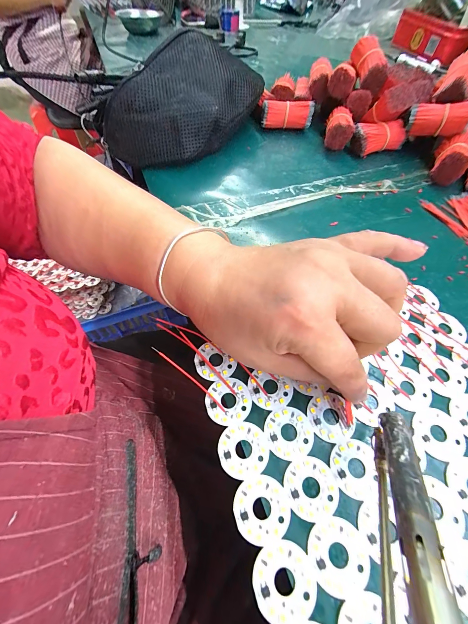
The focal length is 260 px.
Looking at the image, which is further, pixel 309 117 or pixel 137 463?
pixel 309 117

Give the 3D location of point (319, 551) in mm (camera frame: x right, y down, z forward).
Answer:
(45, 126, 136)

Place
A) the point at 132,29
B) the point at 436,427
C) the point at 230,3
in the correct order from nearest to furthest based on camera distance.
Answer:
the point at 436,427, the point at 132,29, the point at 230,3

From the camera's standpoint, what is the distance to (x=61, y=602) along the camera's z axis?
0.112m

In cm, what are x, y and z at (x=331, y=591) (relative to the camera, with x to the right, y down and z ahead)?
(4.8, 13.9, 12.8)

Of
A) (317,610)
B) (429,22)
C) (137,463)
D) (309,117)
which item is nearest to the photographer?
(317,610)

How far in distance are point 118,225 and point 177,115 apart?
0.225 meters

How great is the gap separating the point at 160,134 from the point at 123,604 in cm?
43.8

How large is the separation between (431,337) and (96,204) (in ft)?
0.938

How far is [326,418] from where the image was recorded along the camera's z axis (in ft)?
0.567

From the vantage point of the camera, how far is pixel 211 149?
0.354 meters

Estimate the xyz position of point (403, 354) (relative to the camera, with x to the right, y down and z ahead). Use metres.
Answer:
(0.131, 0.033, 0.199)

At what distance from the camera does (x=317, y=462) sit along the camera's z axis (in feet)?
0.519

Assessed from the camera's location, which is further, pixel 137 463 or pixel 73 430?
pixel 137 463

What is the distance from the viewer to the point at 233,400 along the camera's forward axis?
17.9cm

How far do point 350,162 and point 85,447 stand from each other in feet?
1.431

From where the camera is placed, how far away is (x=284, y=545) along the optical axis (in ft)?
0.448

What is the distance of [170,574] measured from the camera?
0.201m

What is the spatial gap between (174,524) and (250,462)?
0.403 feet

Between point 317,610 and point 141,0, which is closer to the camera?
point 317,610

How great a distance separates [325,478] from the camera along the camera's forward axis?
0.504 feet

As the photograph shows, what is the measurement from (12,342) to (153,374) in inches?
6.74

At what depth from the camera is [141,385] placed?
0.933ft
